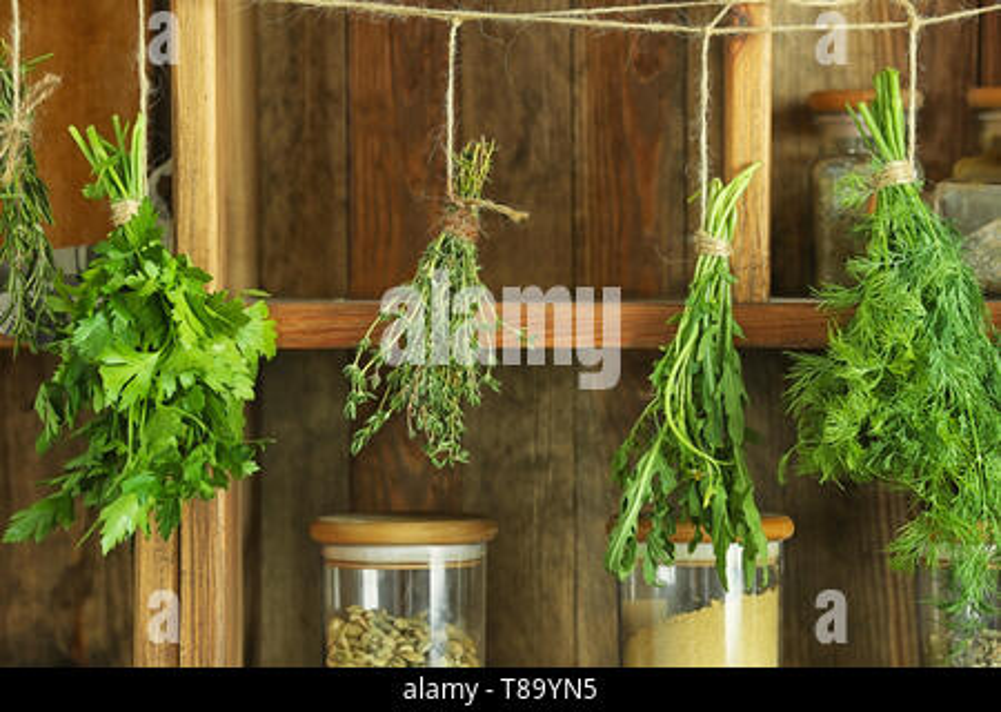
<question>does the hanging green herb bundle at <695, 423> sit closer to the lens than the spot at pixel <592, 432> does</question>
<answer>yes</answer>
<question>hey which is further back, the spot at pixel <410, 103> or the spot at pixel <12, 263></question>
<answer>spot at pixel <410, 103></answer>
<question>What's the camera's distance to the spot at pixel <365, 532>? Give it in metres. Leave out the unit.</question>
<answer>1.22</answer>
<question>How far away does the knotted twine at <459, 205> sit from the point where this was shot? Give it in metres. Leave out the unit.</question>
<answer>1.18</answer>
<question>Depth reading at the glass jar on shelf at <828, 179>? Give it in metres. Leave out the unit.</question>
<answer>1.27</answer>
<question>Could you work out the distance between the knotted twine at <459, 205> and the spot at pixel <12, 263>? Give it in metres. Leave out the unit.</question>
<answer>0.24</answer>
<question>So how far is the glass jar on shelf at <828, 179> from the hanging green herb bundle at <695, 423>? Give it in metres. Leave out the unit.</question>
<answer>0.20</answer>
